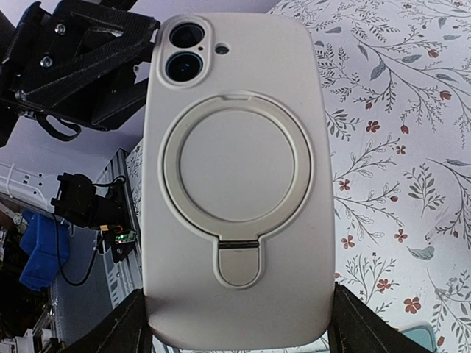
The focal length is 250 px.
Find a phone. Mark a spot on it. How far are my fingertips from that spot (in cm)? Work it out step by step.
Where the fingertips would meet: at (240, 303), depth ≈ 9.3 cm
Phone: at (239, 259), depth ≈ 8.6 cm
Forward = object depth - fingertip depth = 8.6 - 9.3 = -0.7 cm
Right of the fingertips ≈ 0.0 cm
Down from the fingertips ≈ -2.3 cm
Straight-line distance = √(forward² + right² + down²) = √((-0.7)² + 0.0² + (-2.3)²) = 2.4 cm
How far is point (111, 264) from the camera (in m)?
0.449
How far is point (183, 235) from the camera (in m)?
0.087
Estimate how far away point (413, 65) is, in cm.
25.0
